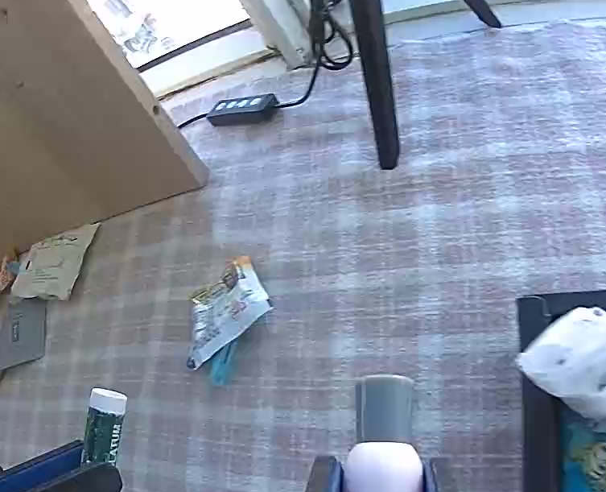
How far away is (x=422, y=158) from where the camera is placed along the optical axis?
0.891 feet

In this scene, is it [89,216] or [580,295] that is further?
[89,216]

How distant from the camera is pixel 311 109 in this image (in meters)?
0.330

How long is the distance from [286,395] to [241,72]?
25.7 cm

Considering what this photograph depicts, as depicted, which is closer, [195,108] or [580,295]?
[580,295]

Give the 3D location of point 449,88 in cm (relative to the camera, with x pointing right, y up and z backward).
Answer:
(8.7, 10.1, -29.0)

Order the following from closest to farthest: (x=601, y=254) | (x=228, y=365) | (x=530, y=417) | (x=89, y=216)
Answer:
(x=530, y=417) < (x=601, y=254) < (x=228, y=365) < (x=89, y=216)

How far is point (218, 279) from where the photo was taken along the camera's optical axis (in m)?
0.294

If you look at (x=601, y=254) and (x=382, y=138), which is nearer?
(x=601, y=254)

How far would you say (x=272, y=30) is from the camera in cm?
34.0

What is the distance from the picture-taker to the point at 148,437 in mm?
264

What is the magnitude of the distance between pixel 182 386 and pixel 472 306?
0.165 meters

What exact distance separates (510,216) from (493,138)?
0.053 meters

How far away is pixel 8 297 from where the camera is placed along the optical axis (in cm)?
40.8

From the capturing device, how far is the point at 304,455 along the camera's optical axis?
21.9 cm

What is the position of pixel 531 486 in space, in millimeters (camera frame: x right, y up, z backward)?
(77, -81, -142)

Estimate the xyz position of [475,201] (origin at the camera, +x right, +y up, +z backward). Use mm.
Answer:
(87, 25, -244)

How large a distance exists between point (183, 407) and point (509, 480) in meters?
0.177

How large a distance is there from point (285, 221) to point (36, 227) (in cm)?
24.4

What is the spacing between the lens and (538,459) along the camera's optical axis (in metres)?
0.145

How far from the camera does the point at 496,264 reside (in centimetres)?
22.4

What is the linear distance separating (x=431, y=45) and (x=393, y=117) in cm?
9.8

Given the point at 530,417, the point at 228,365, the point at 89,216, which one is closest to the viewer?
the point at 530,417
